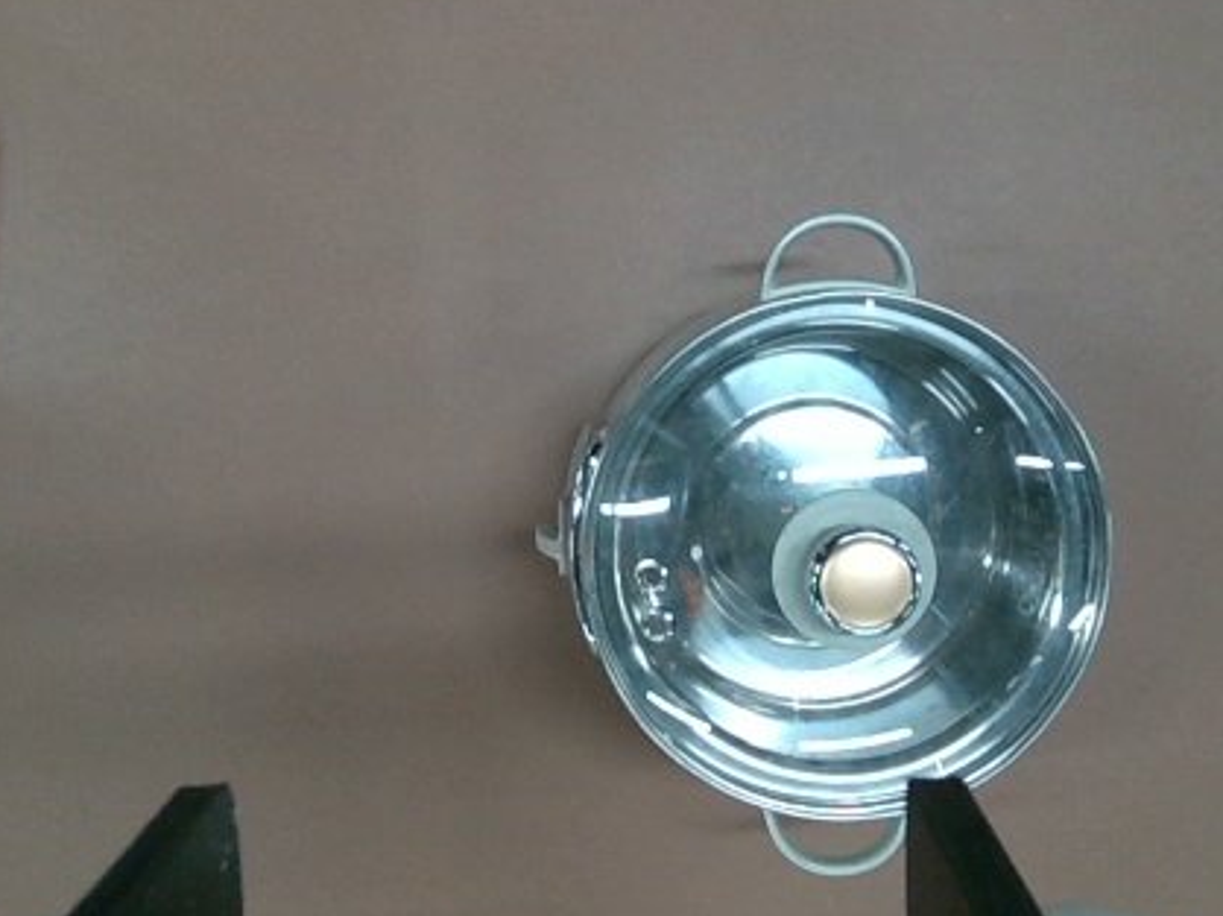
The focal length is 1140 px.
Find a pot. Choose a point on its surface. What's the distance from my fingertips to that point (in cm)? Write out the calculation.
Where the fingertips would meet: at (573, 800), depth ≈ 16.4 cm
Pot: at (826, 542), depth ≈ 47.0 cm
Forward = object depth - fingertip depth = 47.0 - 16.4 = 30.6 cm
Right of the fingertips ≈ 8.5 cm
Down from the fingertips ≈ 0.4 cm
Straight-line distance = sqrt(forward^2 + right^2 + down^2) = sqrt(30.6^2 + 8.5^2 + 0.4^2) = 31.8 cm
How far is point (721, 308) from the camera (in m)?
0.64
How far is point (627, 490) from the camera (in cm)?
53.3
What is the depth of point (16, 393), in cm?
64.1
